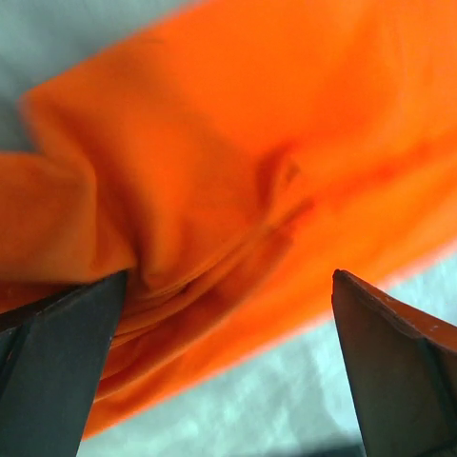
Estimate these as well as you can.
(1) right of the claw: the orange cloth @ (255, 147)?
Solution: Yes.
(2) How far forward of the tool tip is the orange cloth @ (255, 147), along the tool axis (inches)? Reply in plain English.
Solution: Projected onto the approach axis, the distance from the fingertips to the orange cloth @ (255, 147) comes to 1.6 inches.
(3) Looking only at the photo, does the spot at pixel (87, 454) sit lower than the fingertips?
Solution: Yes.
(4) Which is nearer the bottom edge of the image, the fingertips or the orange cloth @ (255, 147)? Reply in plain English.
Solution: The fingertips are nearer the bottom of the image than the orange cloth @ (255, 147).
